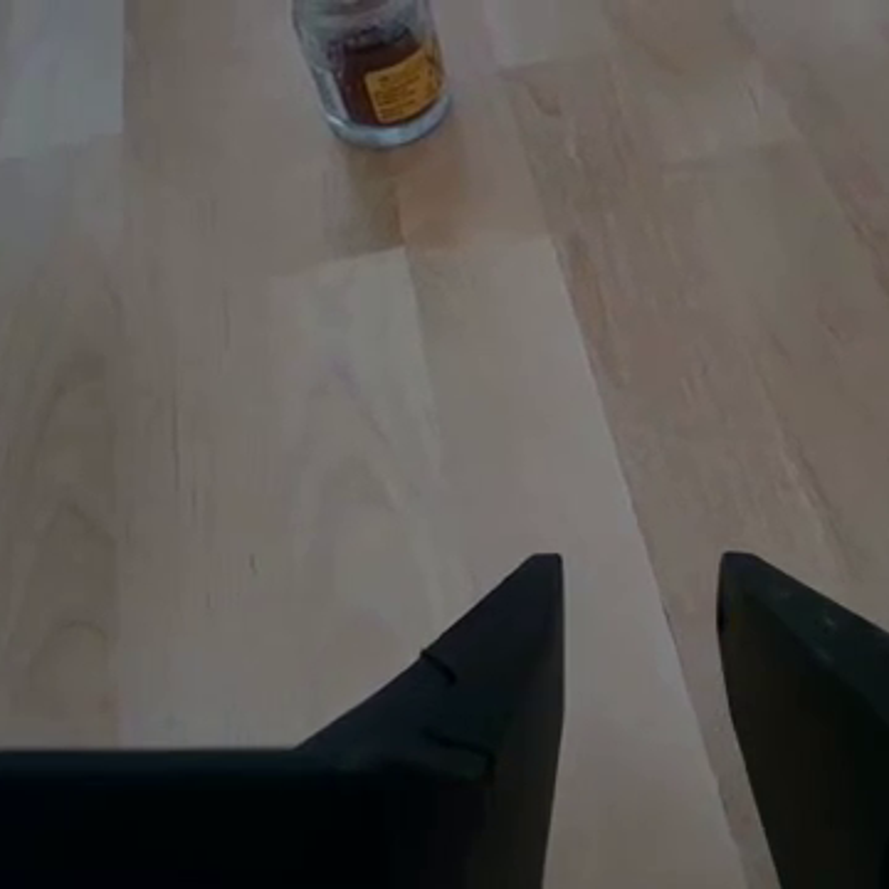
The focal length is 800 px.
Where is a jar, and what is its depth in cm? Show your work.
Position in the image: (369, 38)
Edge pixels: (318, 78), (439, 54)
Apparent span = sqrt((439 - 318)**2 + (78 - 54)**2) = 123 px
True span ~ 3.7 cm
Distance = focal length * true span / apparent span = 800 * 3.7 / 123 = 24.1 cm
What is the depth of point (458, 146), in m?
0.257
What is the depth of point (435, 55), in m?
0.247
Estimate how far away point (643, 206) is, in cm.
24.3
